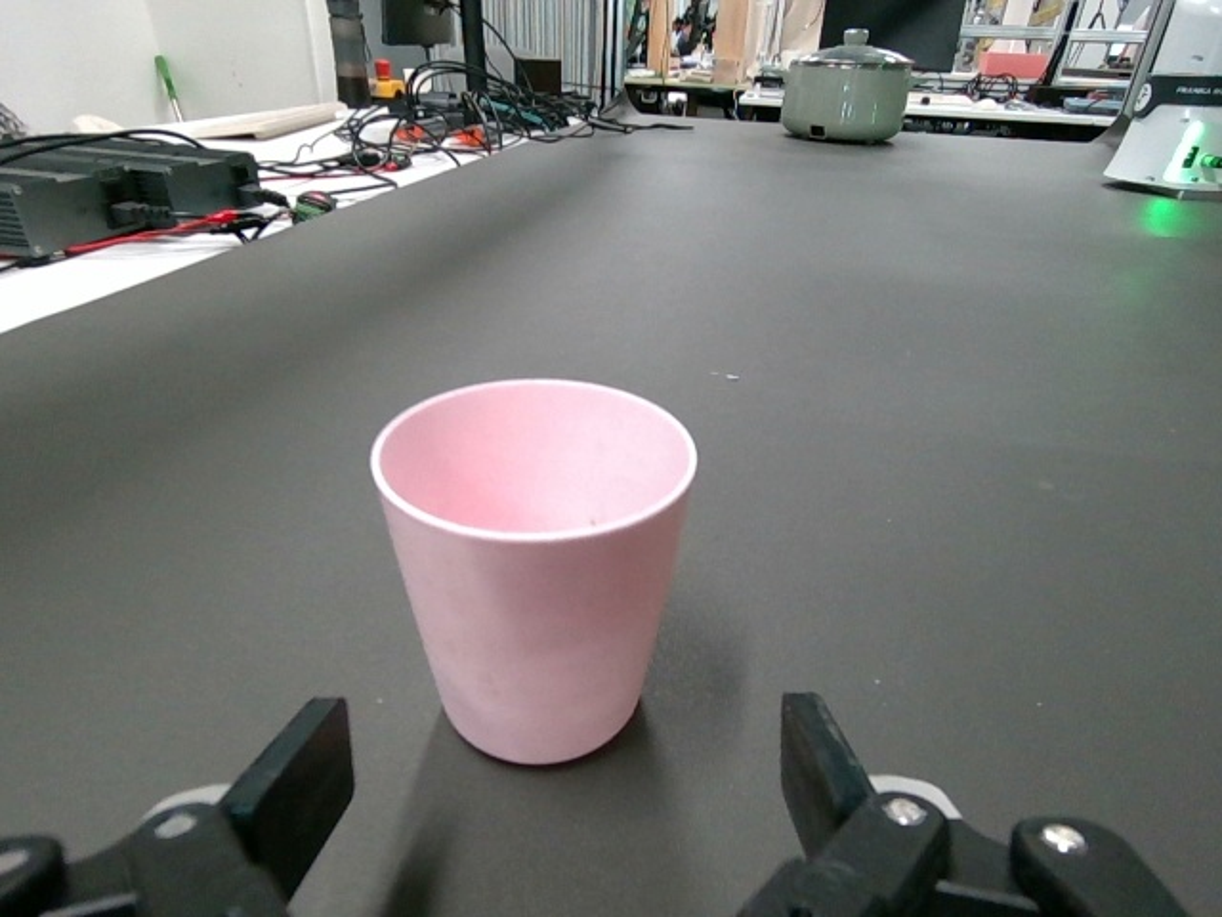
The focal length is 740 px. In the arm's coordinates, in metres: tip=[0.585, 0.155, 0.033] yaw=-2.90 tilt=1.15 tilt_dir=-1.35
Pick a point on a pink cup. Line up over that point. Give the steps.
Pink cup: at (531, 491)
Where the gripper would land: (573, 831)
Offset right in the picture ≈ -0.015 m
Offset up in the picture ≈ 0.075 m
Picture right, in the arm's axes = (cos(yaw), sin(yaw)) = (cos(-2.90), sin(-2.90)) = (-0.971, -0.239)
Picture up, in the arm's axes = (-sin(yaw), cos(yaw)) = (0.239, -0.971)
Move = offset right * picture right + offset up * picture up = -0.015 * (-0.971, -0.239) + 0.075 * (0.239, -0.971) = (0.032, -0.069) m
Target = tip + move = (0.585, 0.155) + (0.032, -0.069) = (0.617, 0.086) m
Length of the move = sqrt(0.032^2 + (-0.069)^2) = 0.076 m
Lined up already (within 0.02 m)? 0.076 >= 0.02, so no
